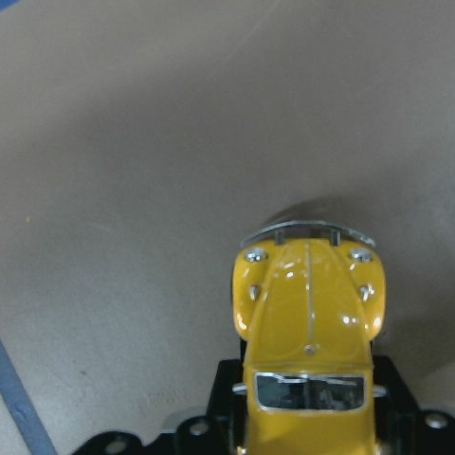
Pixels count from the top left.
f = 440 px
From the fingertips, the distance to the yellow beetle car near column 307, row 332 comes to 0.048 m.
